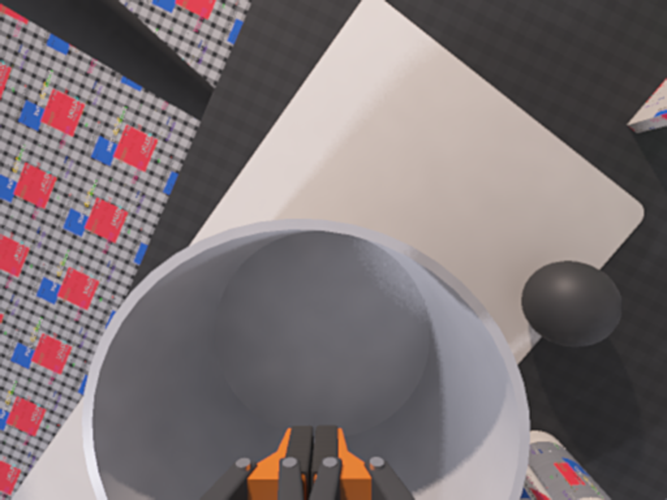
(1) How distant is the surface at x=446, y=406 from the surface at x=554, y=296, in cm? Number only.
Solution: 11.3
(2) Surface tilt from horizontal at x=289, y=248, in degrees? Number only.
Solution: 0
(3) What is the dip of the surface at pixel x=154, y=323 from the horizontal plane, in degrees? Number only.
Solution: 86
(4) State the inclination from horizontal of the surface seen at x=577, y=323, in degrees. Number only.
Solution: 23
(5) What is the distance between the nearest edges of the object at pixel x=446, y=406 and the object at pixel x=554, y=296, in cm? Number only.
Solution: 6.4
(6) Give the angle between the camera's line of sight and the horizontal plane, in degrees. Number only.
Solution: 83
